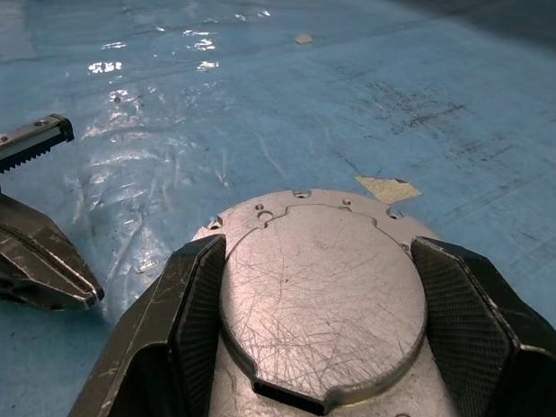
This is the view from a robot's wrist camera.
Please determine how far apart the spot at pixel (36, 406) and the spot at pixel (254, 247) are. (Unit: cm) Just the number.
9.1
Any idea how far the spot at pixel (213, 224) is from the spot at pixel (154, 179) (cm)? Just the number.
9.8
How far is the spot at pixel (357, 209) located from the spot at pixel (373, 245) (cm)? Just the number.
2.2
